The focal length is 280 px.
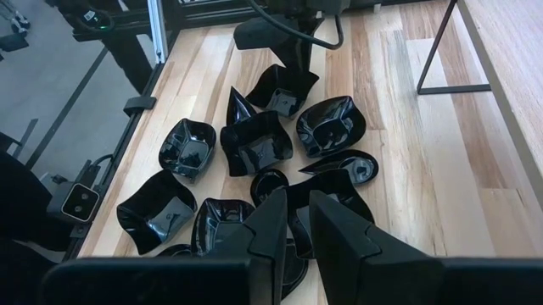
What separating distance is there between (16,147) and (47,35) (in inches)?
54.25

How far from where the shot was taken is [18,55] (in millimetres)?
2386

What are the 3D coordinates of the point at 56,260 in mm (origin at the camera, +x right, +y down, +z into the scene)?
(-294, 145, 369)

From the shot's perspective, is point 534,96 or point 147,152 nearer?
point 534,96

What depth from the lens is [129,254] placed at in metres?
0.352

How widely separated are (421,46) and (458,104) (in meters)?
0.130

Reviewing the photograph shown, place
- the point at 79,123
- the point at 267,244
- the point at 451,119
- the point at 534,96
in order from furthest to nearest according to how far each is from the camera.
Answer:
the point at 79,123
the point at 451,119
the point at 534,96
the point at 267,244

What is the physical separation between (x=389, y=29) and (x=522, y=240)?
1.236 feet

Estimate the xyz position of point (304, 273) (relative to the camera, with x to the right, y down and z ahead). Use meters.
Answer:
(0.035, 0.130, 0.298)

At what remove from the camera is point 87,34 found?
0.647m

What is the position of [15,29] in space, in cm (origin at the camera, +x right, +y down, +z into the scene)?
(-230.9, -112.6, 245.1)

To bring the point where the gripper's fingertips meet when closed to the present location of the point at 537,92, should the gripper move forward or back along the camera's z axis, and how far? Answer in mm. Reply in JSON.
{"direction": "forward", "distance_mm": 88}

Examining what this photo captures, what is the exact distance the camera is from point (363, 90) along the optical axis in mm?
422

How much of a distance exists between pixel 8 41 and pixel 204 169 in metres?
3.107

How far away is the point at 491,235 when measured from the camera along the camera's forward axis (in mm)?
285

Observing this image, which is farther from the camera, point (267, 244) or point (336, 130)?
point (336, 130)

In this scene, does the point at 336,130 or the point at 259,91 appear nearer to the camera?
the point at 336,130

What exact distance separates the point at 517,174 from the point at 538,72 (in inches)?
6.30

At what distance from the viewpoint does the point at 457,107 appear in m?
0.374

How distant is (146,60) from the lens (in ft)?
1.921

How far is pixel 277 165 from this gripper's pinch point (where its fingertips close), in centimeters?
26.9

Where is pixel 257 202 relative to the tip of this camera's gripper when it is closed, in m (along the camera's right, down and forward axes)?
(-0.029, 0.043, 0.237)

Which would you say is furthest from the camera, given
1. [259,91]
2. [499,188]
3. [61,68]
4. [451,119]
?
[61,68]

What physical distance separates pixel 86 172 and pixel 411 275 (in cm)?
46.5

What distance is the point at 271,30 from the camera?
312mm

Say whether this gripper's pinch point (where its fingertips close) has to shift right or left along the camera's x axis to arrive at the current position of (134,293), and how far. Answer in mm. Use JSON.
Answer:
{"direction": "left", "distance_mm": 29}

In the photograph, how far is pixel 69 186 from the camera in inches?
14.40
